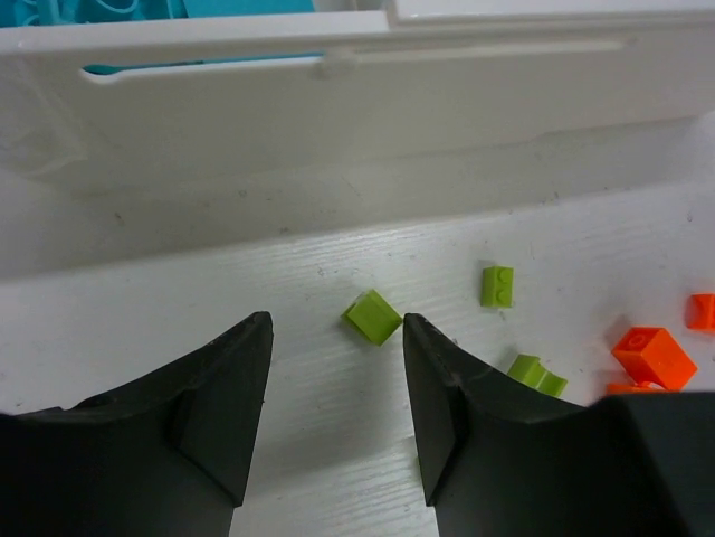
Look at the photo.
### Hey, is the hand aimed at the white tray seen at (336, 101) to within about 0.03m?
no

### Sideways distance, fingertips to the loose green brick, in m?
0.010 right

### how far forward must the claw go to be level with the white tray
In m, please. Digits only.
0.021

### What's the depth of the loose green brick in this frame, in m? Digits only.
0.149

